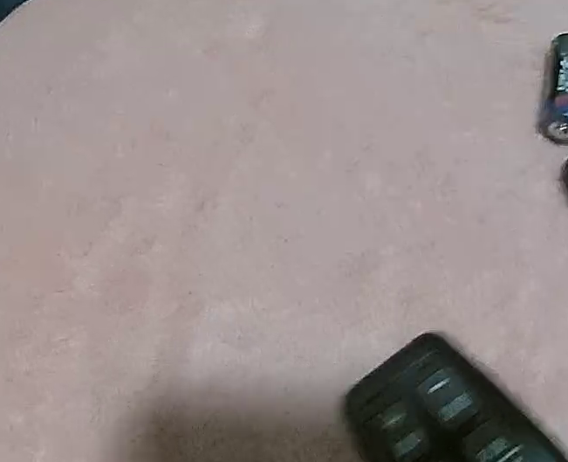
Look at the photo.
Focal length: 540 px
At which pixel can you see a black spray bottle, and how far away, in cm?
No black spray bottle in this image.

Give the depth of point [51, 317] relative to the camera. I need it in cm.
Roughly 14.4 centimeters.

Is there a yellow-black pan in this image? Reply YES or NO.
NO.

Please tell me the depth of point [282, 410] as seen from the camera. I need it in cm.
Roughly 11.7 centimeters.

